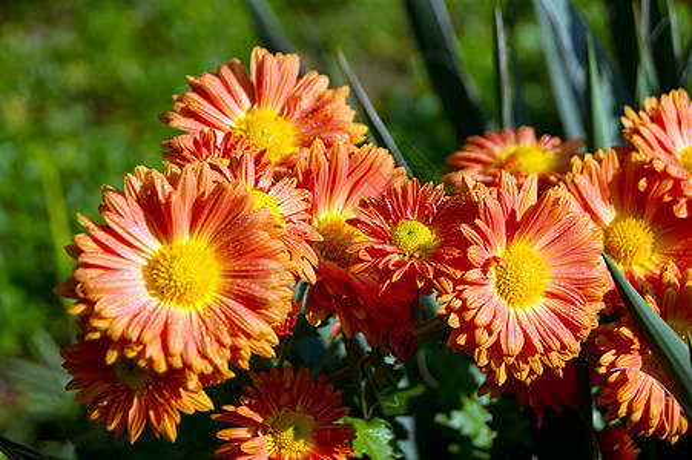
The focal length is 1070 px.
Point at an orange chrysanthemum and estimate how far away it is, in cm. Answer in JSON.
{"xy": [180, 273], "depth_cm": 26.5}
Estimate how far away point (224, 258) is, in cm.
26.4
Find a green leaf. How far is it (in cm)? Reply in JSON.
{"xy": [372, 115], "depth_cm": 34.0}
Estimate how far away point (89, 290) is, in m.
0.24
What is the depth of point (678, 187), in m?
0.29
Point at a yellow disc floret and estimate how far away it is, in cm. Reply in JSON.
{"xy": [181, 275], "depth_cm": 26.4}
